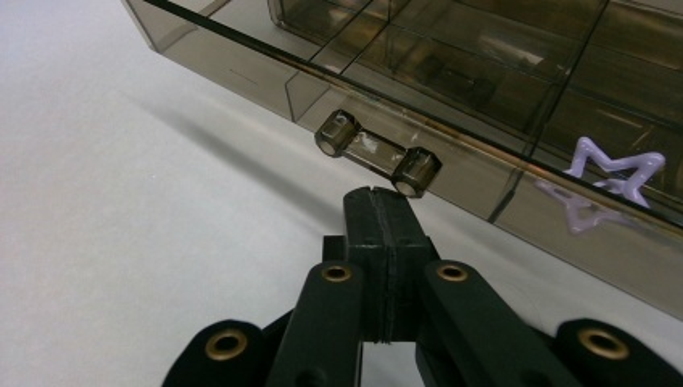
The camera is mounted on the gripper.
Q: I'm wondering how far the surface at column 118, row 249 is from the surface at column 147, row 104. Report lengths in millimeters. Roughly is fine.
A: It comes to 81 mm.
Q: Estimate depth: the drawer handle located at column 379, row 153. Report lengths in millimeters. Roughly is fine.
A: 92 mm, roughly.
Q: Is it more than 80 mm from the camera to the surface at column 153, row 24? True or false?
A: true
Q: What's the range from the camera to the surface at column 94, row 203? Report lengths in millimeters. Roughly is fine.
A: Roughly 150 mm from the viewpoint.
Q: Depth to the surface at column 102, row 112, please. Report lengths in millimeters. Roughly is fine.
A: Its depth is about 179 mm.
